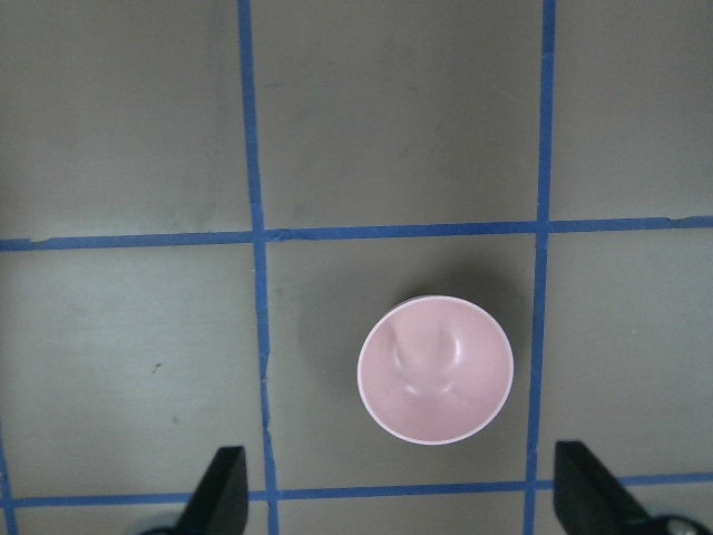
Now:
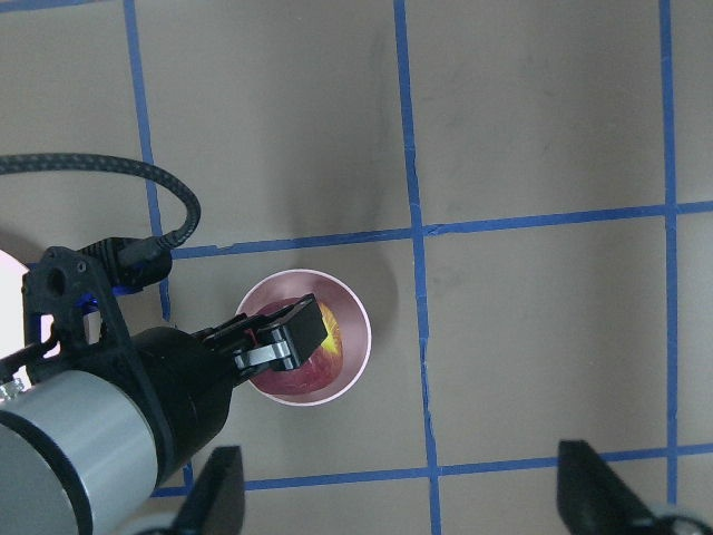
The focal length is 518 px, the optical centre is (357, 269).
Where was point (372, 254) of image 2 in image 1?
[208, 258]
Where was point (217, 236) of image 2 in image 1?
[31, 229]
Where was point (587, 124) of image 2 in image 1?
[454, 125]
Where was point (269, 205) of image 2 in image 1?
[89, 196]
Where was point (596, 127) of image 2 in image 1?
[464, 130]
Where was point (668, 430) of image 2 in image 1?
[528, 464]
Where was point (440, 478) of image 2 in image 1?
[280, 503]
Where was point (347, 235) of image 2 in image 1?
[179, 236]
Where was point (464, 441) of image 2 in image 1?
[307, 466]
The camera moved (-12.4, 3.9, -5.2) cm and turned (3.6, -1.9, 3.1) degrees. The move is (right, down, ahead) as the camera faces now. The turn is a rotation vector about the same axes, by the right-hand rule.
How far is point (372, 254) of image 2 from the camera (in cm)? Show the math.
Match in image 1: (208, 258)
Lens distortion: small
Corrected for the turn = (208, 258) rotated by (-3.6, 1.9, -3.1) degrees = (227, 298)
Disparity in x = 227 - 372 = -145 px
Pixels from centre = 227 - 357 = -130 px
Depth = (focal length × move right - pixels from centre × move ahead) / disparity = (518 × (-12.4) - (-130) × (-5.2)) / (-145) = (-6423.2 - 676) / (-145) = -7099.2 / (-145) = 49.0 cm
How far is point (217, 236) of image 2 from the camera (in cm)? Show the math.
Match in image 1: (31, 229)
Lens distortion: small
Corrected for the turn = (31, 229) rotated by (-3.6, 1.9, -3.1) degrees = (54, 279)
Disparity in x = 54 - 217 = -163 px
Pixels from centre = 54 - 357 = -303 px
Depth = (focal length × move right - pixels from centre × move ahead) / disparity = (518 × (-12.4) - (-303) × (-5.2)) / (-163) = (-6423.2 - 1575.6) / (-163) = -7998.8 / (-163) = 49.1 cm
